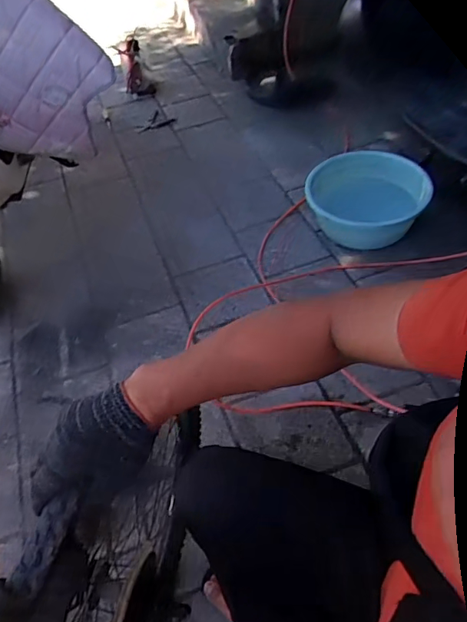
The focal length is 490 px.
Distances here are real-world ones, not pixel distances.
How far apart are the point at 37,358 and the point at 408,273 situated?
3.573 feet

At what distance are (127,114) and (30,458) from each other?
1.57 m

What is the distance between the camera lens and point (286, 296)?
58.30 inches

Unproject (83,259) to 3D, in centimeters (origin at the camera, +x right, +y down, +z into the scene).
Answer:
(-51.7, -17.8, 169.8)

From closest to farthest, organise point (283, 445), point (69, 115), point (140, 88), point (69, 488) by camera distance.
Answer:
point (69, 488) < point (283, 445) < point (69, 115) < point (140, 88)

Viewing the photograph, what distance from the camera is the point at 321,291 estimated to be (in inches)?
58.56

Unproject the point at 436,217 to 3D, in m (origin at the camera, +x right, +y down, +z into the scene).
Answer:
(0.574, -0.264, 1.394)

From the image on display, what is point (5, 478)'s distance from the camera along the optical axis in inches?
45.40

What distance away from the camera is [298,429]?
1.17 m

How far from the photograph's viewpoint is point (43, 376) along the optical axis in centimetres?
133.4

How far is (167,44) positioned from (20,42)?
158.2cm

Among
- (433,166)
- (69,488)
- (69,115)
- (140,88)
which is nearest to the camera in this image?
(69,488)

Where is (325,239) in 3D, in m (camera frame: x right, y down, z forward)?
(0.292, -0.228, 1.569)

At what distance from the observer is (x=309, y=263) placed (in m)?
1.53

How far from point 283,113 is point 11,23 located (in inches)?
48.08

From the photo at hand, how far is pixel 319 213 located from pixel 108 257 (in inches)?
29.04

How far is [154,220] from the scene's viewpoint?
1.73 metres

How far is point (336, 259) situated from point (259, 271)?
0.24 meters

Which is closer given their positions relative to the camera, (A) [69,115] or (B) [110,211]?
(A) [69,115]

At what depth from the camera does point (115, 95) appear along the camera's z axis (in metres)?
2.27

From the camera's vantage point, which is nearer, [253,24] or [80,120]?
[80,120]

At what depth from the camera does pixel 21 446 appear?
4.017 ft

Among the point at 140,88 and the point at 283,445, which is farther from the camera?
the point at 140,88
